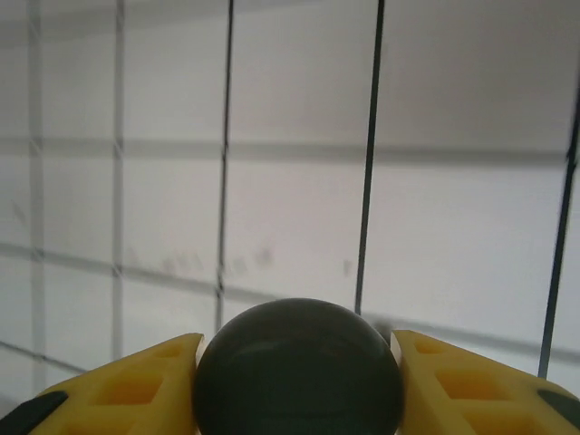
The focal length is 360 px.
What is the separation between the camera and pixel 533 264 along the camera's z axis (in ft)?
0.605

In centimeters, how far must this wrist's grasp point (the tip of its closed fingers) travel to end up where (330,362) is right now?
1.7

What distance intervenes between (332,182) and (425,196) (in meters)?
0.055

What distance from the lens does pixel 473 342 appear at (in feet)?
0.649

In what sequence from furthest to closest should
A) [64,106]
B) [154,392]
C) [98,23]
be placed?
[64,106]
[98,23]
[154,392]

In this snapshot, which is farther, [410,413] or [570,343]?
[570,343]

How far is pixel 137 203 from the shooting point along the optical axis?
0.920 feet

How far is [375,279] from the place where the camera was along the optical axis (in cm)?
21.5

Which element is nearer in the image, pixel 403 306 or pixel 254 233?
pixel 403 306

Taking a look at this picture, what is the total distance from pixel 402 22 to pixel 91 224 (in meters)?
0.277

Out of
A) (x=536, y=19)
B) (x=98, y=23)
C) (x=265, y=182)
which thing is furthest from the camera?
(x=98, y=23)

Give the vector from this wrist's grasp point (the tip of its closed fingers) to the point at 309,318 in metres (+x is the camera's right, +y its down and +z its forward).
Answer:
(0.003, -0.012, -0.009)

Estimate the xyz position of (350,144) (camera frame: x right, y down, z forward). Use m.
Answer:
(0.036, -0.046, 0.215)

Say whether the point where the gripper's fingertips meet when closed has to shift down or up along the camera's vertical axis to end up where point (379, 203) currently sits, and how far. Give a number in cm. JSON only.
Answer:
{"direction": "up", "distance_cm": 4.5}

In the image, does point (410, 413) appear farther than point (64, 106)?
No

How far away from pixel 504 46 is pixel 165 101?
8.58 inches

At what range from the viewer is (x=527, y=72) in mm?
179

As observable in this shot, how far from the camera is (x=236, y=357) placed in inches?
3.15

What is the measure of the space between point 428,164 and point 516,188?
0.046m

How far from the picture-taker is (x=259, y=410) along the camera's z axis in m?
0.078

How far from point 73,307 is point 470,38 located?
1.184ft

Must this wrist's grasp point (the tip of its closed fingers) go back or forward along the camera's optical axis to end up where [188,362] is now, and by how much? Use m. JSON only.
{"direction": "back", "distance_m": 0.018}

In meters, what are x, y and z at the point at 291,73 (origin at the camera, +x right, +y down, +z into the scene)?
(0.001, -0.093, 0.226)

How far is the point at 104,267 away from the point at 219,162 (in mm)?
142

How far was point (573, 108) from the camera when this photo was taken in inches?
6.83

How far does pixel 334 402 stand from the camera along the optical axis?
7.7cm

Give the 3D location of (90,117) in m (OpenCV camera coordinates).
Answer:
(-0.165, -0.086, 0.293)
